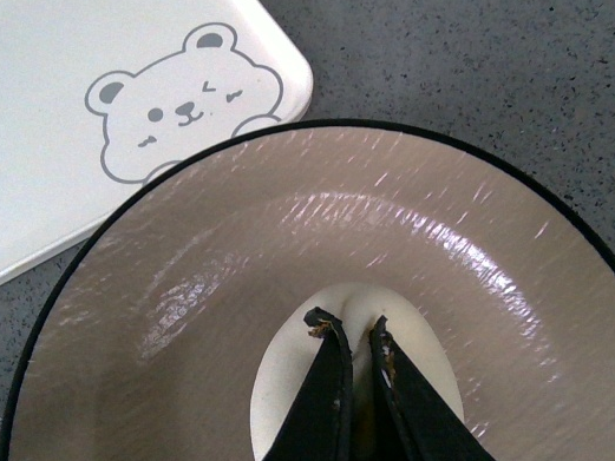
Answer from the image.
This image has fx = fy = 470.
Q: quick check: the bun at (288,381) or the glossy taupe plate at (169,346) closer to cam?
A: The bun sits closer.
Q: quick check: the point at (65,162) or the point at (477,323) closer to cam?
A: The point at (477,323) sits closer.
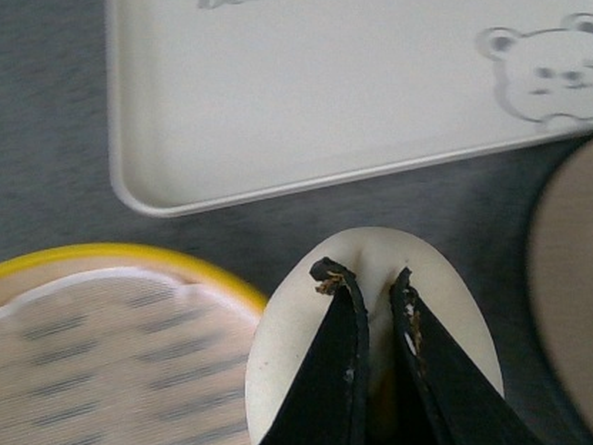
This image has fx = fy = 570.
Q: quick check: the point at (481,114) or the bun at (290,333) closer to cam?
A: The bun at (290,333) sits closer.
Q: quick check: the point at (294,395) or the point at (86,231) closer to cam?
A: The point at (294,395) sits closer.
